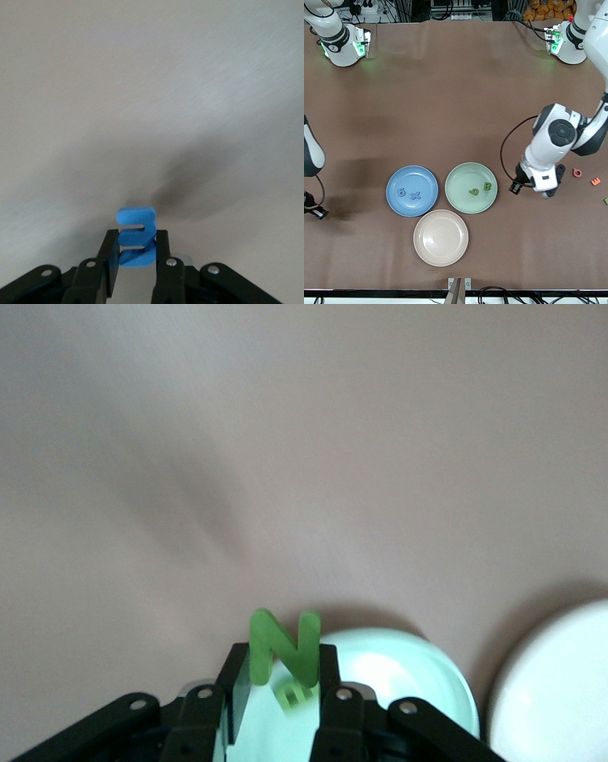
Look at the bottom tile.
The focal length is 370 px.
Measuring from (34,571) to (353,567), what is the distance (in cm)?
20.2

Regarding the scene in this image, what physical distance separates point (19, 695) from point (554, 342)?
43.2 cm

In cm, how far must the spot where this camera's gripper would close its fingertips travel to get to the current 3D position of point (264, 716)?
11.3

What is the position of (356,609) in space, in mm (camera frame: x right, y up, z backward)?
(36, -53, -269)

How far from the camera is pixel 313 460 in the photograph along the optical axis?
241 millimetres

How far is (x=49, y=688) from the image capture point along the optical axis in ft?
0.770

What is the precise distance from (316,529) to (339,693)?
0.144 meters

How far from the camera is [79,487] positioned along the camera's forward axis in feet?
0.708

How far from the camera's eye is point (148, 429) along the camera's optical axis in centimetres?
21.7

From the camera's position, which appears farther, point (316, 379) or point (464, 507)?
point (464, 507)

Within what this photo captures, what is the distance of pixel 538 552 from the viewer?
29.3 centimetres

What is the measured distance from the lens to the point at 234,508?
0.237m

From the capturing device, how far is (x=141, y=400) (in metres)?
0.213

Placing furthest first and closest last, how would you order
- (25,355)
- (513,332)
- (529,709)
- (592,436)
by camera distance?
(529,709), (592,436), (513,332), (25,355)

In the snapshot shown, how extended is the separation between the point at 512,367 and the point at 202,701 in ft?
0.935

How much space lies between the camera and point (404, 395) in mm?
246

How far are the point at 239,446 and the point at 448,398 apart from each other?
0.146 m

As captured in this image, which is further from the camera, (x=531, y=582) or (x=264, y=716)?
(x=531, y=582)

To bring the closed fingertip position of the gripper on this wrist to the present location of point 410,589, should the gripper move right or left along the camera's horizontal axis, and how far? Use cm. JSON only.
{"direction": "right", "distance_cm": 8.8}

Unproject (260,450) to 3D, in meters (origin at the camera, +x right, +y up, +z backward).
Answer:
(-0.030, 0.055, -0.233)

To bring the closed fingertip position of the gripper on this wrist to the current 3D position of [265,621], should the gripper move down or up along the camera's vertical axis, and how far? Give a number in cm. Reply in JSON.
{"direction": "up", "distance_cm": 2.9}

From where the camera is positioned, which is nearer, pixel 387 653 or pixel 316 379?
pixel 316 379

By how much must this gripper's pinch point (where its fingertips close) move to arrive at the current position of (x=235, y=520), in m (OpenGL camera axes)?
(-0.035, 0.073, -0.074)

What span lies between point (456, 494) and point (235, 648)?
0.196 meters

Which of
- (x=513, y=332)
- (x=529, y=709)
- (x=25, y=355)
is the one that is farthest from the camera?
(x=529, y=709)

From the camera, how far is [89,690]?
0.788 ft

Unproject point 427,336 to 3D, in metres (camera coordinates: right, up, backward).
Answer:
(0.079, 0.132, -0.241)
